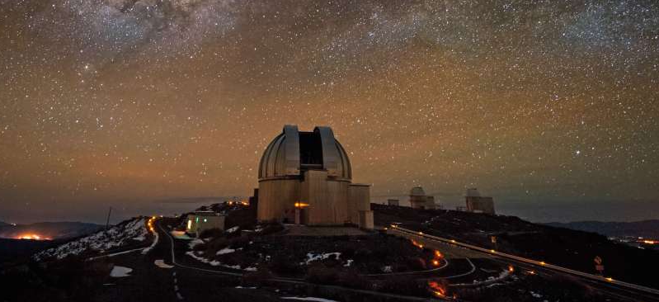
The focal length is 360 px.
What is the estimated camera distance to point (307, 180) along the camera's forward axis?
3404 centimetres

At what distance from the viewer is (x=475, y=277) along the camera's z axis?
20.6m

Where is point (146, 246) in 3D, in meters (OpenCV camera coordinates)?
(-17.58, 9.19, 33.50)

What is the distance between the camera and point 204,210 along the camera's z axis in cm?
6738

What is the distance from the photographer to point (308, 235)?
29888 millimetres

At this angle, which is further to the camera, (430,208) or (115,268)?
(430,208)

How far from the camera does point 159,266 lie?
20.9 metres

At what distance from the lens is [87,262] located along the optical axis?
16.9 metres

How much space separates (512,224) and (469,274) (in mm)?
50644

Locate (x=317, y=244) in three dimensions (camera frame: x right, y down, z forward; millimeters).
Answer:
(-931, 6853, 26187)

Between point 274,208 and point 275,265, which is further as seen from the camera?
point 274,208

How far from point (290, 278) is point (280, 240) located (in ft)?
35.9

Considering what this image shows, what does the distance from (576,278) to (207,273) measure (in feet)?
67.1

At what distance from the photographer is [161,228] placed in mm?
51385

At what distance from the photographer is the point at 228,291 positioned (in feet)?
36.5

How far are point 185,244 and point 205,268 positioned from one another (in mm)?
15100

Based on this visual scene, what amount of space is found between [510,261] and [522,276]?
5562 mm

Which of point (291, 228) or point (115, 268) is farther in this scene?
point (291, 228)

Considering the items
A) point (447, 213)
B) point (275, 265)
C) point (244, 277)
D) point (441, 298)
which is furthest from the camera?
point (447, 213)

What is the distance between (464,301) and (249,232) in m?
24.3

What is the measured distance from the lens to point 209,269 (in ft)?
66.2

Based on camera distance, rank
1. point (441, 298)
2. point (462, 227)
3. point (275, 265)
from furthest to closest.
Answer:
1. point (462, 227)
2. point (275, 265)
3. point (441, 298)

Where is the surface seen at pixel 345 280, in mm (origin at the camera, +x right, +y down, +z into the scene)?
(549, 4458, 12342)
